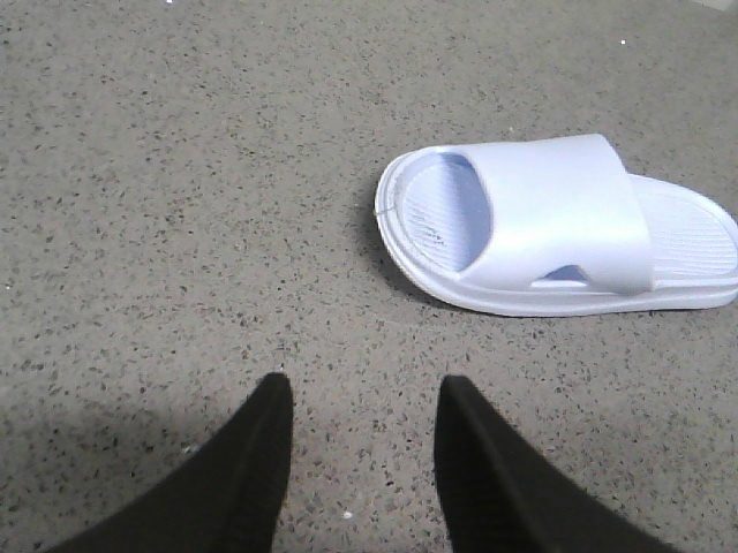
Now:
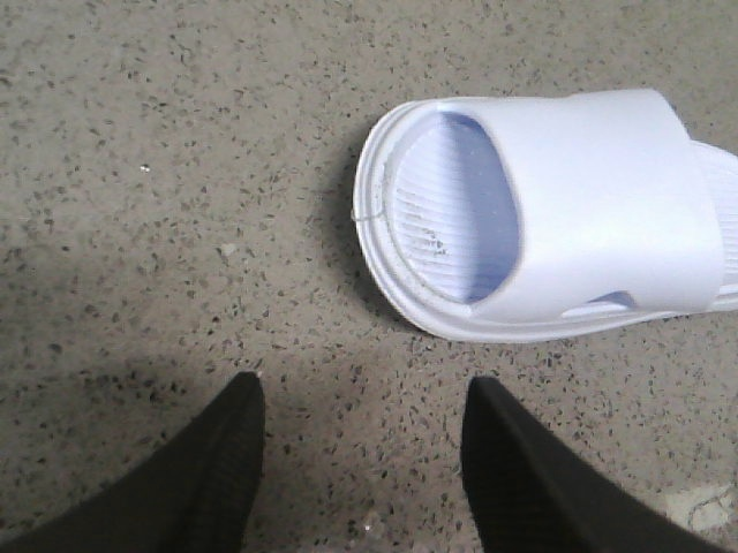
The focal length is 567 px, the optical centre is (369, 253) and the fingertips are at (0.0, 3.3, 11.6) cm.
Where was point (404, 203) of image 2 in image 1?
[412, 208]
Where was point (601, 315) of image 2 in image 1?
[566, 290]
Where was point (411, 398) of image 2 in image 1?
[421, 346]
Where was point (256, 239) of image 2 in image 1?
[310, 234]
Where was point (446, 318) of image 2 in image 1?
[442, 280]
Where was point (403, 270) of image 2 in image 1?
[408, 243]
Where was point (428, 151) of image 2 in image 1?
[431, 179]
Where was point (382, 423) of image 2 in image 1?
[399, 360]
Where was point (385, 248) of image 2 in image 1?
[395, 228]
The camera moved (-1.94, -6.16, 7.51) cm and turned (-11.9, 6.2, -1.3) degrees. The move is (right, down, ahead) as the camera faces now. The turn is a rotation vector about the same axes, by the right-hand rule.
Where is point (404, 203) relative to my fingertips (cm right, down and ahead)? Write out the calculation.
In image 1: (412, 208)
Lens distortion: small
Corrected for the turn = (412, 208) rotated by (11.9, -6.2, 1.3) degrees = (353, 86)
Disparity in y = 86 - 203 = -117 px
Pixels from centre = 86 - 253 = -167 px
Depth = (focal length * move down - pixels from centre * move ahead) / disparity = (567 * (-6.16) - (-167) * 7.51) / (-117) = (-3492.72 - (-1254.17)) / (-117) = -2238.55 / (-117) = 19.1 cm
Right of the camera = (x - centre x) * depth / focal length = (404 - 369) * 19.1 / 567 = 1.2 cm
Down from the camera = (y - centre y) * depth / focal length = (203 - 253) * 19.1 / 567 = -1.7 cm
From the fingertips = (right, down, depth) - fingertips = (1.2, -1.7, 19.1) - (0.0, 3.3, 11.6) = (1.2, -5.0, 7.5) cm
Is that point where the fingertips would close? no
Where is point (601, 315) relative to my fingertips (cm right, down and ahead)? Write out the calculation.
In image 1: (566, 290)
Lens distortion: small
Corrected for the turn = (566, 290) rotated by (11.9, -6.2, 1.3) degrees = (501, 176)
Disparity in y = 176 - 315 = -139 px
Pixels from centre = 176 - 253 = -77 px
Depth = (focal length * move down - pixels from centre * move ahead) / disparity = (567 * (-6.16) - (-77) * 7.51) / (-139) = (-3492.72 - (-578.27)) / (-139) = -2914.45 / (-139) = 21.0 cm
Right of the camera = (x - centre x) * depth / focal length = (601 - 369) * 21.0 / 567 = 8.6 cm
Down from the camera = (y - centre y) * depth / focal length = (315 - 253) * 21.0 / 567 = 2.3 cm
From the fingertips = (right, down, depth) - fingertips = (8.6, 2.3, 21.0) - (0.0, 3.3, 11.6) = (8.6, -1.0, 9.4) cm
Is that point where the fingertips would close? no
